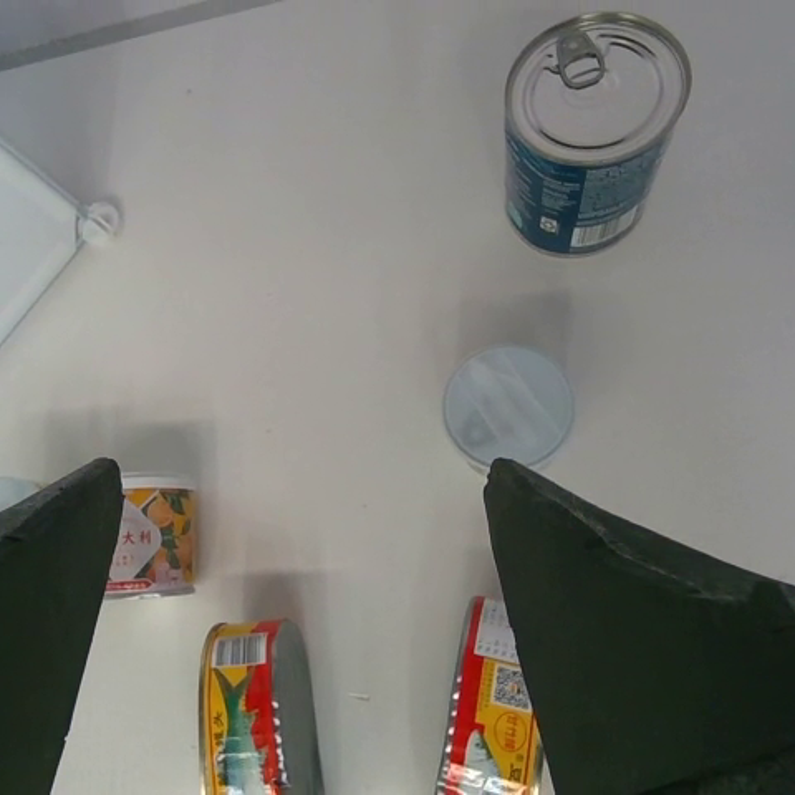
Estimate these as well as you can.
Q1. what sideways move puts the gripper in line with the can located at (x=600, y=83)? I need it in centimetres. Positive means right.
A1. 15

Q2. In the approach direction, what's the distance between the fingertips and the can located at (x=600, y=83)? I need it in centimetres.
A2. 24

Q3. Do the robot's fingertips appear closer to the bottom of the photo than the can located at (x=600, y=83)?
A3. yes

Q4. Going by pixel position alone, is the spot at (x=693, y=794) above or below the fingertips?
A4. below

